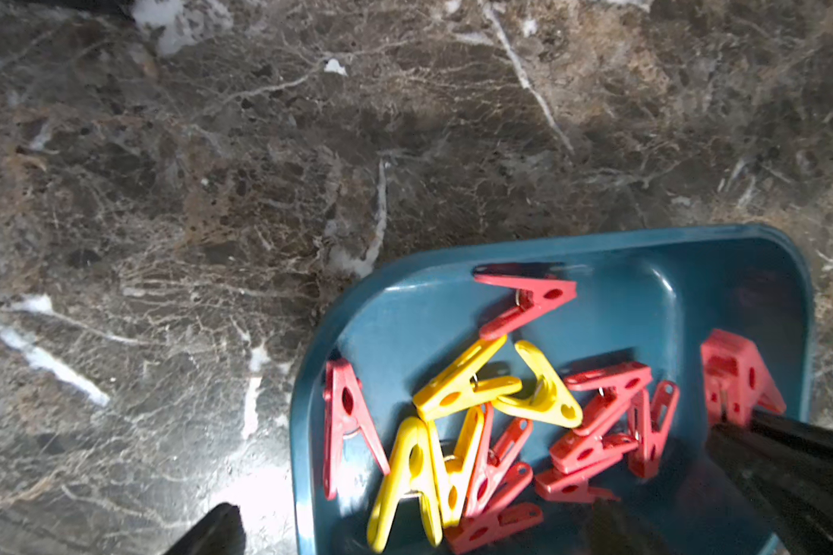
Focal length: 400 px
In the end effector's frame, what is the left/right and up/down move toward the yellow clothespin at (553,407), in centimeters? 7 cm to the right, 6 cm down
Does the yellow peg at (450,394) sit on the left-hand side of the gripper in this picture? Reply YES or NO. NO
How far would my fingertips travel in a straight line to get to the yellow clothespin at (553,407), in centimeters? 13 cm
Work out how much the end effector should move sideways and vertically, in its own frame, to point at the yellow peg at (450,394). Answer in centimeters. 2 cm to the right, 4 cm down
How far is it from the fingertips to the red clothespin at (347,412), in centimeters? 8 cm
